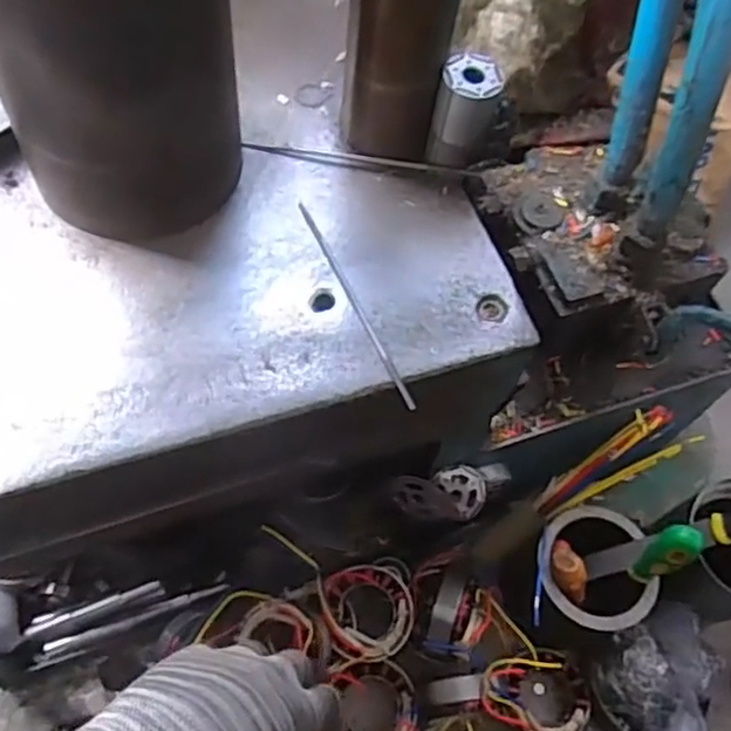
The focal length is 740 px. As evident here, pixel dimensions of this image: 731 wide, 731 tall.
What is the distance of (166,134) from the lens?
0.413m

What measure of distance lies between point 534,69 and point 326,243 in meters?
0.283

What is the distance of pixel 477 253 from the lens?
1.558ft

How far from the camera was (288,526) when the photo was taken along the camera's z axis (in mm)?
705

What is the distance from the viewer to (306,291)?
17.77 inches

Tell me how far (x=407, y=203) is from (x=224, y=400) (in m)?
0.182

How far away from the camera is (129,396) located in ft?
1.342

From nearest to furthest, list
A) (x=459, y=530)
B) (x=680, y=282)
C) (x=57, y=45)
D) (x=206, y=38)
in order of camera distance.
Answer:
(x=57, y=45) → (x=206, y=38) → (x=680, y=282) → (x=459, y=530)

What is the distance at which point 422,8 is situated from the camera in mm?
414

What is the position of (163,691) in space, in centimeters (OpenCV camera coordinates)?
(-9.5, 15.4, 35.0)

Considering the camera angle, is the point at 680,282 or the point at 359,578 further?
the point at 359,578

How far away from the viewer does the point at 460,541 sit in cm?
79.7

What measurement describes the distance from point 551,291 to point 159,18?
1.145 ft

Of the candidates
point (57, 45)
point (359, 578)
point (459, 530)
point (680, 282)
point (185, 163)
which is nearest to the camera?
point (57, 45)

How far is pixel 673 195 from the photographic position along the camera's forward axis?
52.3 cm

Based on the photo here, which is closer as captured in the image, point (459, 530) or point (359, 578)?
point (359, 578)

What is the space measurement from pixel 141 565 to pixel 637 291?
1.741ft

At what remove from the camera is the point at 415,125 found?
48.6 cm

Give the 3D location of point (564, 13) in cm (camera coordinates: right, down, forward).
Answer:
(16.8, -29.7, 62.6)

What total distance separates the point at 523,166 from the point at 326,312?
0.965 ft

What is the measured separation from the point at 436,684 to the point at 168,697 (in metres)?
0.421

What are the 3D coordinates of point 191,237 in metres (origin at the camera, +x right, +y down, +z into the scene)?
(-0.109, -0.081, 0.465)
